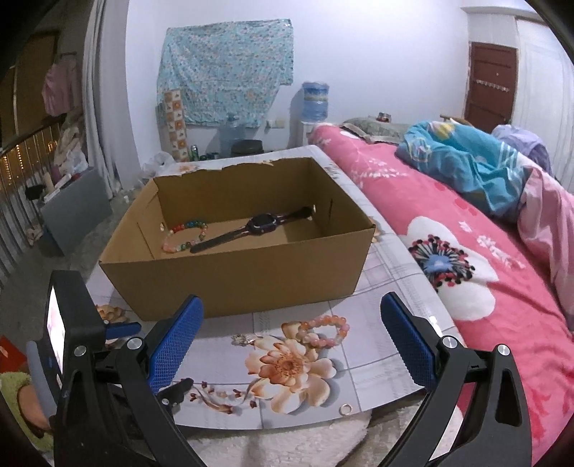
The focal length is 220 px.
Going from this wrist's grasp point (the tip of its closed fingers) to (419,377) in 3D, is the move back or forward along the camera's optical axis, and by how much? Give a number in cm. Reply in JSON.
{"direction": "back", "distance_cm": 7.0}

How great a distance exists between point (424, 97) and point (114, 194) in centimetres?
337.1

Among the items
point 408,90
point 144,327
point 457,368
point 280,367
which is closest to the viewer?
point 457,368

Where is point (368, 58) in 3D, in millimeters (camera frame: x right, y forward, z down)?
(756, 1587, -1790)

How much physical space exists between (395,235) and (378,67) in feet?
7.425

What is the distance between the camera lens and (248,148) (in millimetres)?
1741

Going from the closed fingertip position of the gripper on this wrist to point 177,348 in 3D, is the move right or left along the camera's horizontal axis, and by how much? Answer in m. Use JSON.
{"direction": "left", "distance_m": 0.050}

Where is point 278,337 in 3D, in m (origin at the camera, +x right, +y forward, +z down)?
(-0.018, 0.238, 0.118)

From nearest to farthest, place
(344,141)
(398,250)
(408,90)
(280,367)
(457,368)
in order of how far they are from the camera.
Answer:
(457,368) → (280,367) → (398,250) → (344,141) → (408,90)

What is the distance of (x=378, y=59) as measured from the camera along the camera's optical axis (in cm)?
158.7

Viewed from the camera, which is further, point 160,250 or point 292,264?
point 160,250

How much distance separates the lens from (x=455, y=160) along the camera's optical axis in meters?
0.489

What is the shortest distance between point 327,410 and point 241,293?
0.514 ft

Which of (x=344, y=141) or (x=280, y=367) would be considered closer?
(x=280, y=367)

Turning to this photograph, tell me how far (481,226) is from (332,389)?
1.549 feet

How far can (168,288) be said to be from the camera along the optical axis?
20.1 centimetres

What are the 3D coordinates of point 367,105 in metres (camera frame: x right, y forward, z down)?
(0.772, 1.921, -1.361)

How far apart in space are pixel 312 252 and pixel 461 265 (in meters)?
0.258

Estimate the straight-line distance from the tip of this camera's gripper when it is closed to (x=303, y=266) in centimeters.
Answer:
9.3

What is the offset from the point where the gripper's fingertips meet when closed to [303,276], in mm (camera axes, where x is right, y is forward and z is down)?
(9, 103, 6)

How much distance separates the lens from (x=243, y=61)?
5.063 ft

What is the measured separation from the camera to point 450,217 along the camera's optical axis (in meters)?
0.388

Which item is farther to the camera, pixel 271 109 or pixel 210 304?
pixel 271 109

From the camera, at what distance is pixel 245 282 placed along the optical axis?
21.9cm

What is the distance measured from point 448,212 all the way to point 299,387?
459 mm

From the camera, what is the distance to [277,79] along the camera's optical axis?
5.599 feet

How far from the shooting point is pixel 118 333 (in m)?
0.178
